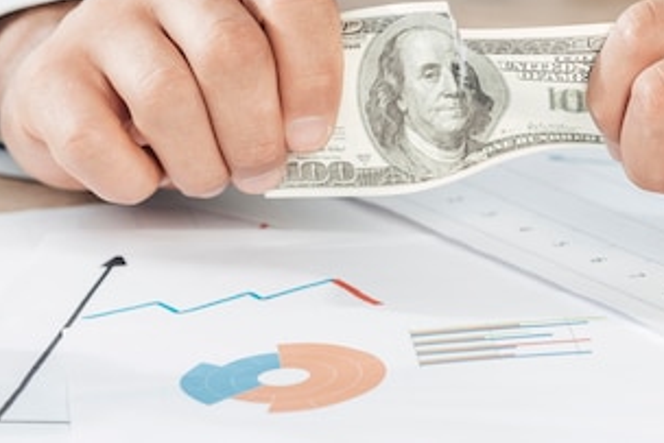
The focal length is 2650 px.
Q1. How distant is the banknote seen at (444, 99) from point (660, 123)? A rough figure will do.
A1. As the crow flies, point (660, 123) to the banknote seen at (444, 99) is 5 cm.

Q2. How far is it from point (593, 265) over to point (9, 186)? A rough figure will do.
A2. As the crow flies, point (593, 265) to point (9, 186) is 15 cm.

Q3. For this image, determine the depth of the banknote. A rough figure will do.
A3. The range from the camera to the banknote is 56 cm.

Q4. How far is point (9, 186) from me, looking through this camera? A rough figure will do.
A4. In camera coordinates, point (9, 186) has a depth of 62 cm.

